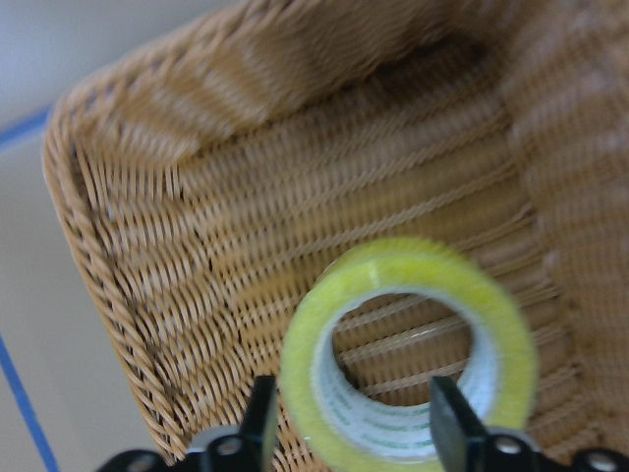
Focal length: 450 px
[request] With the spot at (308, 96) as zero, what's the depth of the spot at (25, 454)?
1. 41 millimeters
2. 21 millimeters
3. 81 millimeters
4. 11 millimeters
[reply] 3.
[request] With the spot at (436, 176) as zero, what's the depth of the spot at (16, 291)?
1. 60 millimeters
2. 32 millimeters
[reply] 1.
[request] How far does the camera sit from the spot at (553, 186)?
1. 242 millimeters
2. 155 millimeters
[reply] 1.
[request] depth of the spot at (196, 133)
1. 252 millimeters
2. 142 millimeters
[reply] 1.
